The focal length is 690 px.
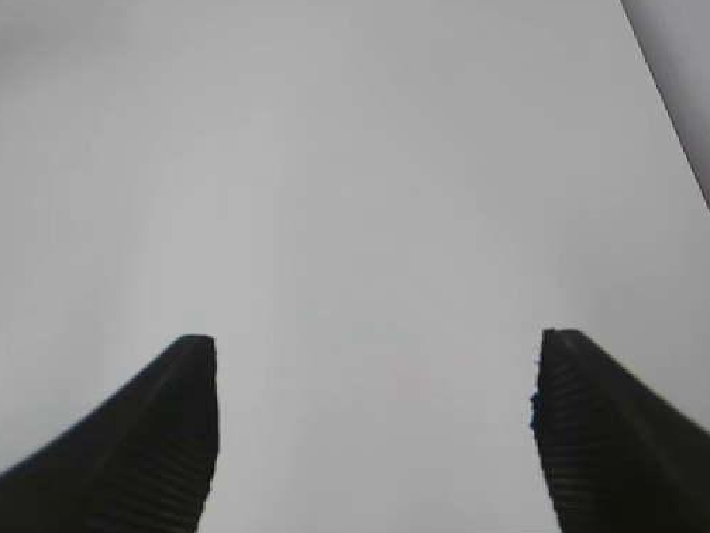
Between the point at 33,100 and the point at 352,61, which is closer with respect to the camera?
the point at 33,100

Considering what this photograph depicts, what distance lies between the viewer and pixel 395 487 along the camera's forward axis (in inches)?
13.61

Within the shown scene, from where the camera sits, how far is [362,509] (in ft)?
1.110

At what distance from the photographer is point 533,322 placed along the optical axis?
15.97 inches

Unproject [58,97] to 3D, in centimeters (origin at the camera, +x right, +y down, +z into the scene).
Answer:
(-19.7, -11.2, 47.0)

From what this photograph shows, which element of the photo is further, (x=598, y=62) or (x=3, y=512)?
(x=598, y=62)

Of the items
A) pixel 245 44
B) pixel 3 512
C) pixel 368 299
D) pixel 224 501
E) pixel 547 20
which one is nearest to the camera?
pixel 3 512

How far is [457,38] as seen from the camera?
549 mm

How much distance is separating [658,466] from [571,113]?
1.557ft

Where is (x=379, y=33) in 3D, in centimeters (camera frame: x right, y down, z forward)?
(2.0, -18.6, 54.4)

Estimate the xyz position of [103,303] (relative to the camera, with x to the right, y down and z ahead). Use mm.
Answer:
(-136, 20, 386)

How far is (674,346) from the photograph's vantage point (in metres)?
0.406

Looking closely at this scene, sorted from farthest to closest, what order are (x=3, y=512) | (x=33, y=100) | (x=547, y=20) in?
(x=547, y=20)
(x=33, y=100)
(x=3, y=512)

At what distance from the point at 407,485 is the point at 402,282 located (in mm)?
118

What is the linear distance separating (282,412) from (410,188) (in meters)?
0.174

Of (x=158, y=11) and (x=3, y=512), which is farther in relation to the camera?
(x=158, y=11)

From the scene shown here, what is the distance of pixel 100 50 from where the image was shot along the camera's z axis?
1.640ft

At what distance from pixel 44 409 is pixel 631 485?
328 mm

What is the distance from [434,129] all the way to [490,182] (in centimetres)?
5.9

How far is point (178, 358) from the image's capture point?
0.107 metres

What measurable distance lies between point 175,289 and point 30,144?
0.145 meters

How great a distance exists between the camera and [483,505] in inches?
13.56

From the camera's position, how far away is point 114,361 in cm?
36.8
